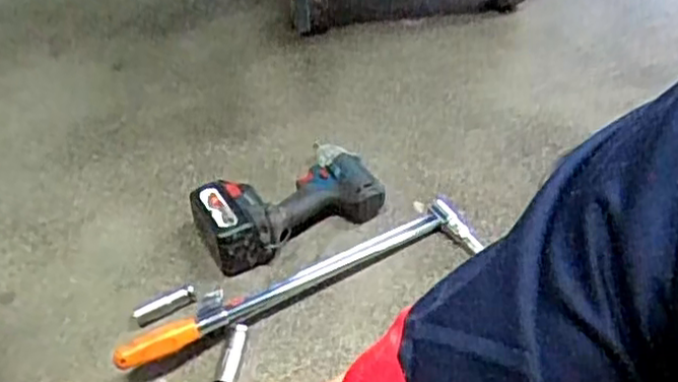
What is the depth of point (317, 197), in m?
0.954
